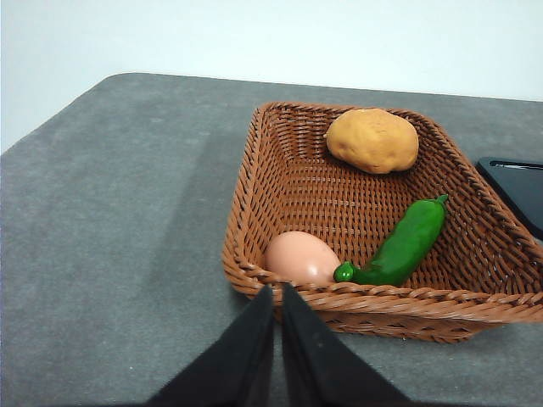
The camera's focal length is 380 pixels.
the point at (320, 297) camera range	202 mm.
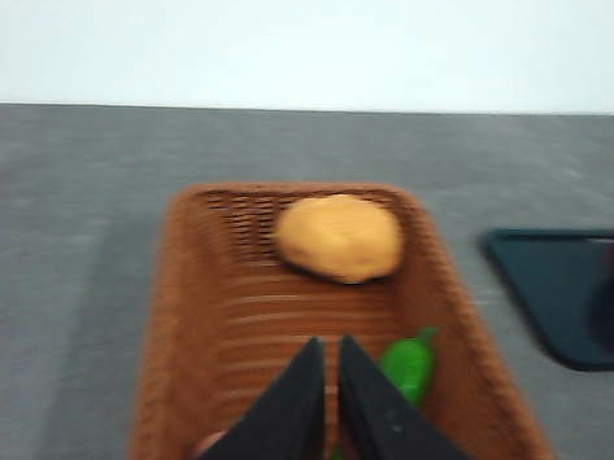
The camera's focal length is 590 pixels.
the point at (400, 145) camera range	690 mm.
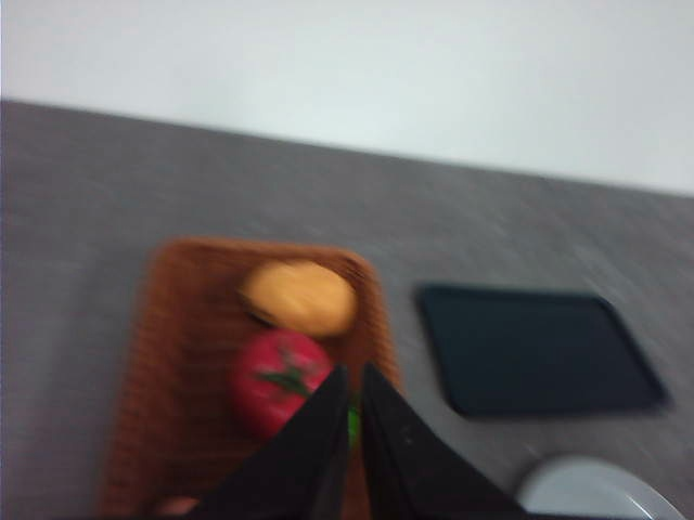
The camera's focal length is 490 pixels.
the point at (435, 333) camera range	511 mm.
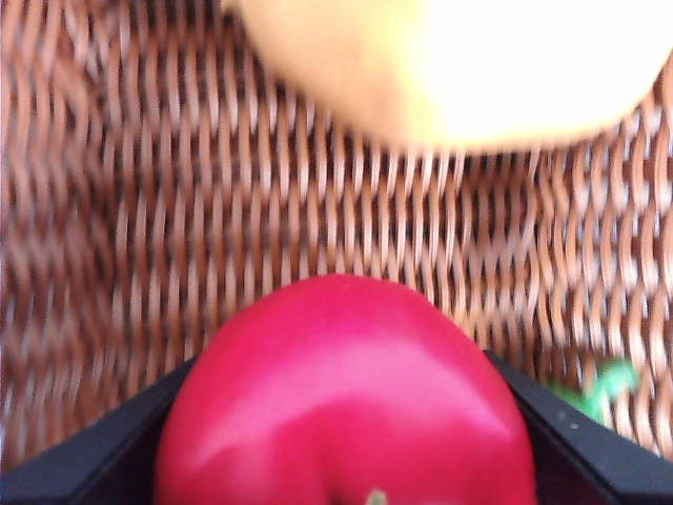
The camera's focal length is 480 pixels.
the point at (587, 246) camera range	138 mm.
